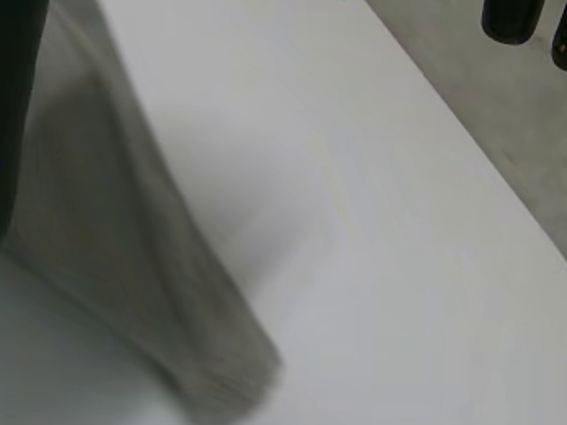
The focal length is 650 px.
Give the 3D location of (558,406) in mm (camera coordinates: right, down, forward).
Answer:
(200, 141, 458)

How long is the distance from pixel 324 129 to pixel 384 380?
0.170 m

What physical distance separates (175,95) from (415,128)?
0.927 feet

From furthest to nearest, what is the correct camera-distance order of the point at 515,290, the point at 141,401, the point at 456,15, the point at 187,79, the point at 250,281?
the point at 456,15, the point at 515,290, the point at 187,79, the point at 250,281, the point at 141,401

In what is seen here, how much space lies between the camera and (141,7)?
0.340m

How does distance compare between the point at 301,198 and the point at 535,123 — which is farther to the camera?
the point at 535,123

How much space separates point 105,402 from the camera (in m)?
0.196

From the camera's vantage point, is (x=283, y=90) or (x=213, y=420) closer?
(x=213, y=420)

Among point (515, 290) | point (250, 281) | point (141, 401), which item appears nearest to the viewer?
point (141, 401)

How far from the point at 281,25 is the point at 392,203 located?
153 millimetres

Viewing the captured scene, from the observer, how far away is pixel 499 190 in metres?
0.628

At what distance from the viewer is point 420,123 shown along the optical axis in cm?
56.7

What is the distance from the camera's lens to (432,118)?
1.962 feet

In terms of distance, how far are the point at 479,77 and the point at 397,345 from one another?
395 mm

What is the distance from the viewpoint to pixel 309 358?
0.273m

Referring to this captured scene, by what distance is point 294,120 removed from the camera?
0.386 m

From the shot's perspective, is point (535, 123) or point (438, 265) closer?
point (438, 265)

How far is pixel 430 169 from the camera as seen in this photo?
513 millimetres

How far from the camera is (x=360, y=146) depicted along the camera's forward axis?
1.424 ft

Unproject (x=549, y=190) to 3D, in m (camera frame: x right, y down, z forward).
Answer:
(0.277, -0.023, 0.656)

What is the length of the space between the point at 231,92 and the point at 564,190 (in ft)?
1.430

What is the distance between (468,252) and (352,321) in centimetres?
19.2

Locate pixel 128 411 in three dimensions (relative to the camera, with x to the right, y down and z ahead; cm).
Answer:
(-4.8, 6.1, 20.0)
